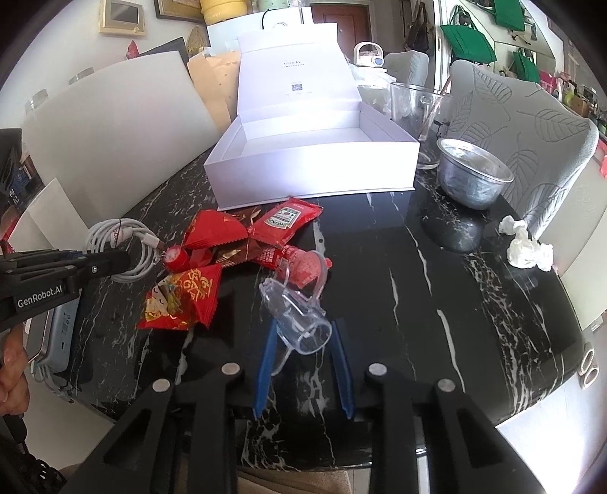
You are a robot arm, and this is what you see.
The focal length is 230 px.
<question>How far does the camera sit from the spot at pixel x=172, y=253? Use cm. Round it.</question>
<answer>17cm</answer>
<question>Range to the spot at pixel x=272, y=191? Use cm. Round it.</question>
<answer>23cm</answer>
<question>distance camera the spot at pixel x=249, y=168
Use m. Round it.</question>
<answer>0.21m</answer>
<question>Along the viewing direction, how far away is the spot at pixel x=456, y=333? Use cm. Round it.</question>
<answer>13cm</answer>
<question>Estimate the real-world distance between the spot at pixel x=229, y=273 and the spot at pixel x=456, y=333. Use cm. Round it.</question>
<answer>18cm</answer>
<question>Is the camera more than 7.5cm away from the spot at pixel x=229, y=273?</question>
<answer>Yes</answer>
